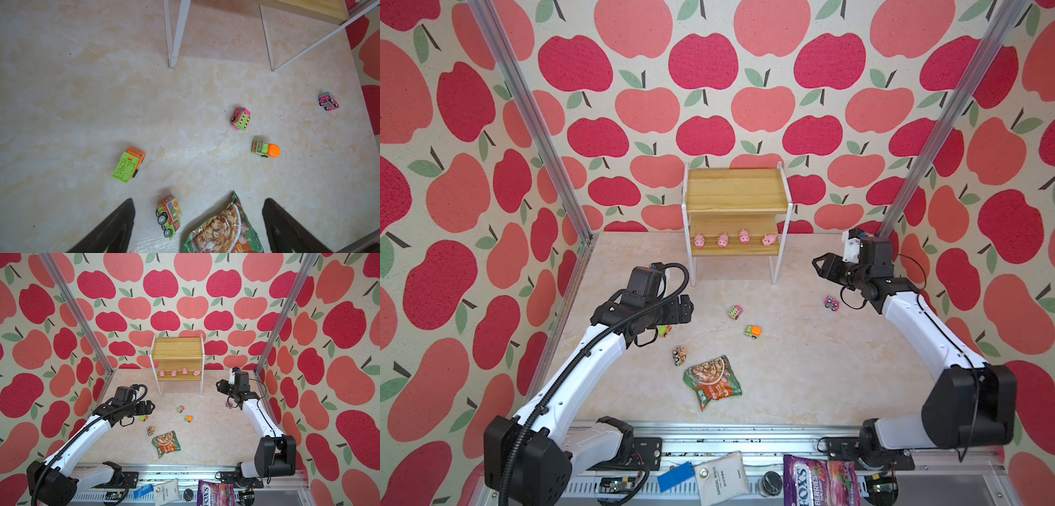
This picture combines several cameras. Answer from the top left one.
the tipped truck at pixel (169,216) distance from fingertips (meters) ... 0.164
